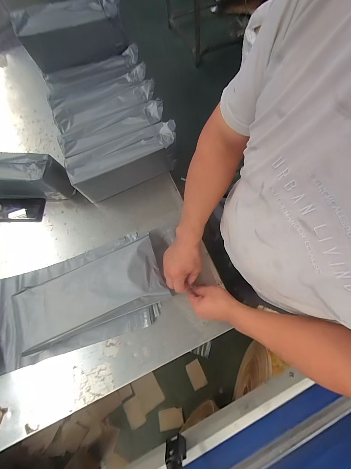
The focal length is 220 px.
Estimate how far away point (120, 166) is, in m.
0.646
